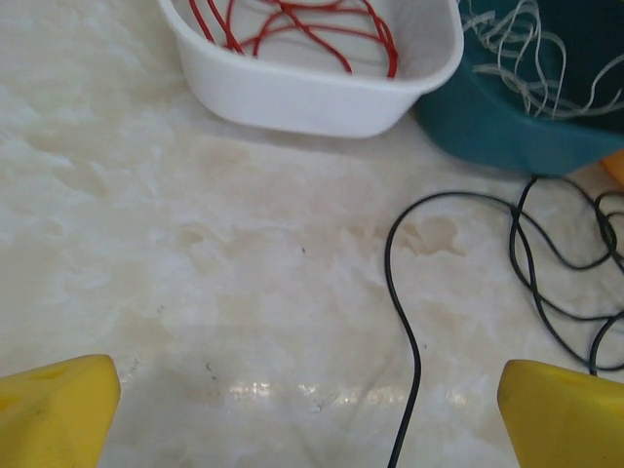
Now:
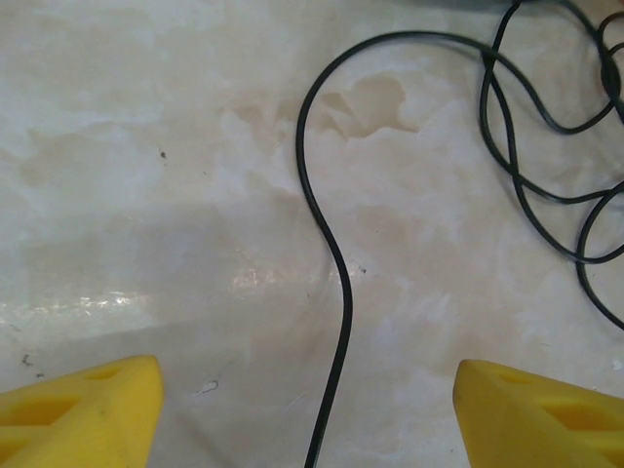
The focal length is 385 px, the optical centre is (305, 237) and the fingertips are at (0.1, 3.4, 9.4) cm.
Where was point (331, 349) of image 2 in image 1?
[406, 391]
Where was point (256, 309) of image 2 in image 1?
[351, 360]
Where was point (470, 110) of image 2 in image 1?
[502, 246]
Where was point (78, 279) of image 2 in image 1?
[245, 318]
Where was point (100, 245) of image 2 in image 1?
[260, 300]
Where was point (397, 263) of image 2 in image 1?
[449, 345]
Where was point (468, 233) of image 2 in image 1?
[501, 332]
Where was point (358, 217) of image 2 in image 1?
[422, 308]
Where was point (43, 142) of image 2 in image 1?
[238, 234]
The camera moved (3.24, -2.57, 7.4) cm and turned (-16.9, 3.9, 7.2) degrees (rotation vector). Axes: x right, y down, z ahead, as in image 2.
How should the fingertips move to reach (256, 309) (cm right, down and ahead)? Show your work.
Match in image 1: (351, 360)
Lens distortion: small
With the camera's turn undone = (351, 360) rotated by (16.9, -3.9, -7.2) degrees = (330, 238)
Parallax in x = 330 - 256 = 74 px
Pixels from centre = 330 - 305 = 25 px
Depth = (focal length × move right - pixels from centre × move ahead) / parallax = (385 × 3.24 - 25 × 7.4) / 74 = (1247.4 - 185) / 74 = 1062.4 / 74 = 14.4 cm
Right of the camera = (x - centre x) × depth / focal length = (256 - 305) × 14.4 / 385 = -1.8 cm
Down from the camera = (y - centre y) × depth / focal length = (309 - 237) × 14.4 / 385 = 2.7 cm
Offset = (right, down, depth) - fingertips = (-1.8, 2.7, 14.4) - (0.1, 3.4, 9.4) = (-1.9, -0.7, 5.0) cm
Between the fingers? no
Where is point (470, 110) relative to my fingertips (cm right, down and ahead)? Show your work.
Match in image 1: (502, 246)
Lens distortion: small
With the camera's turn undone = (502, 246) rotated by (16.9, -3.9, -7.2) degrees = (470, 108)
Parallax in y = 108 - 110 = -2 px, too small to triangulate
Estimated depth ≈ 18.0 cm
Right of the camera = (x - centre x) × depth / focal length = (470 - 305) × 18.0 / 385 = 7.7 cm
Down from the camera = (y - centre y) × depth / focal length = (110 - 237) × 18.0 / 385 = -5.9 cm
Offset = (right, down, depth) - fingertips = (7.7, -5.9, 18.0) - (0.1, 3.4, 9.4) = (7.6, -9.3, 8.6) cm
Between the fingers? no
